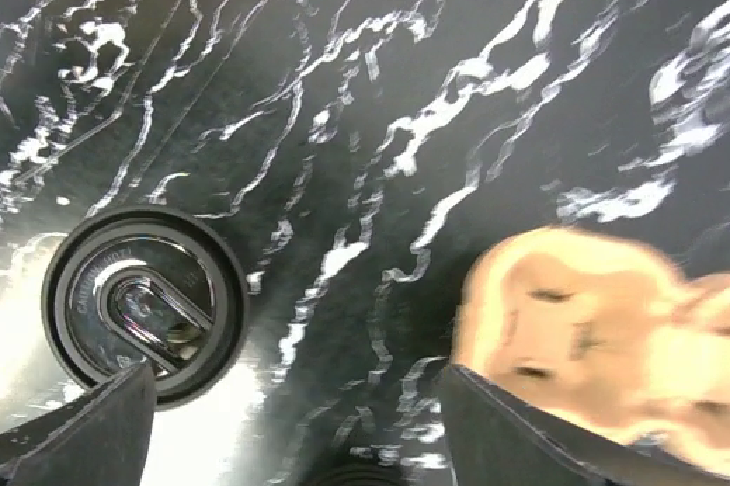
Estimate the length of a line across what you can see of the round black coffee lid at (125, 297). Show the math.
True size: about 8.6 cm
Edges: (46, 276), (245, 329)
Size in the image = sqrt((245 - 46)^2 + (329 - 276)^2) = 206 px
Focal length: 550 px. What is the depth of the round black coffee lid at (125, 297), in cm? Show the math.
Depth = focal length * true size / size in the image = 550 * 8.6 / 206 = 23.0 cm
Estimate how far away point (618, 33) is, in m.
0.34
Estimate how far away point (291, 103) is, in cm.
33.1
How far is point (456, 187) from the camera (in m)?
0.34
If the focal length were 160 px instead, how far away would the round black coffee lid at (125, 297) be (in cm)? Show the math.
Depth = focal length * true size / size in the image = 160 * 8.6 / 206 = 6.7 cm
